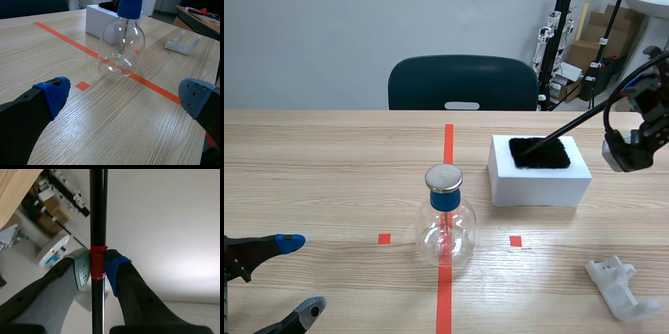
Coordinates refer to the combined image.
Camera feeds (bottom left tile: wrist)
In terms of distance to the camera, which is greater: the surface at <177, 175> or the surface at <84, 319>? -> the surface at <84, 319>
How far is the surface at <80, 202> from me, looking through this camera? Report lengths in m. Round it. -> 1.6 m
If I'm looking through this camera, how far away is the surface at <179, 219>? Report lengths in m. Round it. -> 1.2 m
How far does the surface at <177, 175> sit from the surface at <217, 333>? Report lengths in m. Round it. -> 1.6 m
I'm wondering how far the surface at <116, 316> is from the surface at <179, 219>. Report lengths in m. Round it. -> 2.0 m
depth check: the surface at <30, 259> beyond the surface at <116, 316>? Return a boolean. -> false
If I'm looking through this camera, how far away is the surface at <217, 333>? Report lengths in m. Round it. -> 1.5 m
